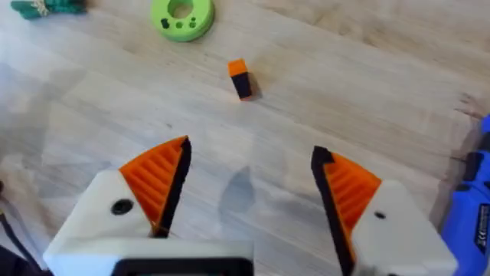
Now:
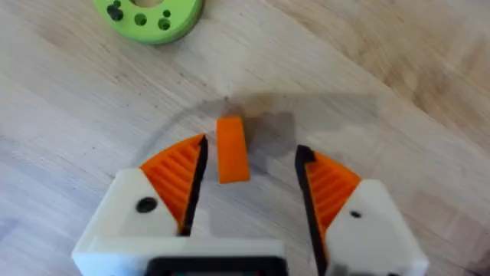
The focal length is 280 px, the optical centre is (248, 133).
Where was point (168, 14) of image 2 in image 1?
[194, 19]
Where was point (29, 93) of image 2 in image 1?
[117, 82]
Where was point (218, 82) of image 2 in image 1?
[229, 55]
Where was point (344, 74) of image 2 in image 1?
[310, 34]
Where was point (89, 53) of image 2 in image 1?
[151, 53]
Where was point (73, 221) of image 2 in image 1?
hidden
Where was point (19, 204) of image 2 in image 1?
[111, 152]
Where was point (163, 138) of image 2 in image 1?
[199, 95]
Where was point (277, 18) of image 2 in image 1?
[260, 12]
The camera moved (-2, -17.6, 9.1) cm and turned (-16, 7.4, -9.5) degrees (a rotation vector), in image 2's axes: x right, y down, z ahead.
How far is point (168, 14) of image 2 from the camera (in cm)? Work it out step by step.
Same point in image 1: (194, 19)
Lens distortion: small
With the camera's turn undone = (194, 19) rotated by (16, -7.4, 9.5) degrees = (173, -106)
Parallax in y = -106 − 14 = -120 px
Pixels from centre = -106 − 133 = -239 px
Depth = (focal length × move down − pixels from centre × move ahead) / parallax = (280 × (-17.6) − (-239) × 9.1) / (-120) = (-4928 − (-2174.9)) / (-120) = -2753.1 / (-120) = 22.9 cm
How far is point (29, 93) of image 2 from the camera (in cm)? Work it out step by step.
Same point in image 1: (117, 82)
Lens distortion: small
With the camera's turn undone = (117, 82) rotated by (16, -7.4, 9.5) degrees = (71, -43)
Parallax in y = -43 − 93 = -136 px
Pixels from centre = -43 − 133 = -176 px
Depth = (focal length × move down − pixels from centre × move ahead) / parallax = (280 × (-17.6) − (-176) × 9.1) / (-136) = (-4928 − (-1601.6)) / (-136) = -3326.4 / (-136) = 24.5 cm
